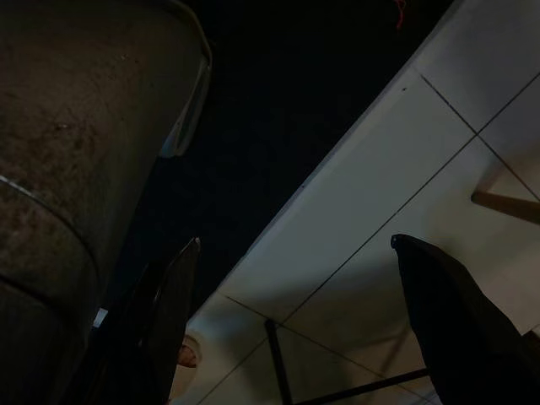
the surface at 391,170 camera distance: 0.64m.
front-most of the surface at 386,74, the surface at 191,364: The surface at 386,74.
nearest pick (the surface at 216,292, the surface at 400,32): The surface at 400,32.
